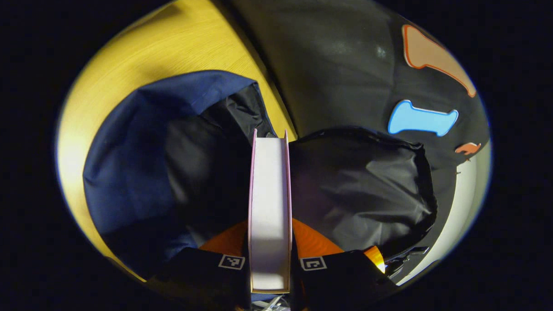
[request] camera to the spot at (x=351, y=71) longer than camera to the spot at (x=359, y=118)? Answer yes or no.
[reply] no
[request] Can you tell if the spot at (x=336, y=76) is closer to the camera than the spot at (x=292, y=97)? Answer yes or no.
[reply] yes
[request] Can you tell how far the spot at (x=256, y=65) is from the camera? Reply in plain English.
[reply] That's 28.6 centimetres.
